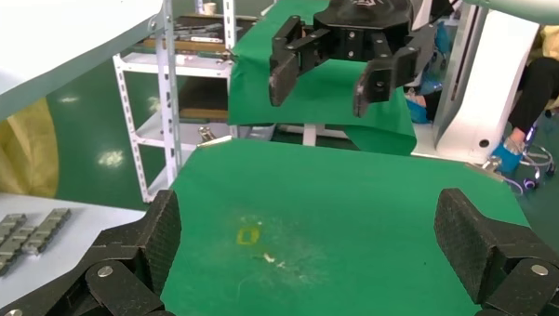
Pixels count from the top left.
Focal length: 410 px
The estimated depth of point <425, 217> from the camera is sixty-six centimetres.
Along the camera's viewing axis, point <2, 0> is fifty centimetres out.
Point <326, 100> lies at roughly one hundred forty-three centimetres from the camera.
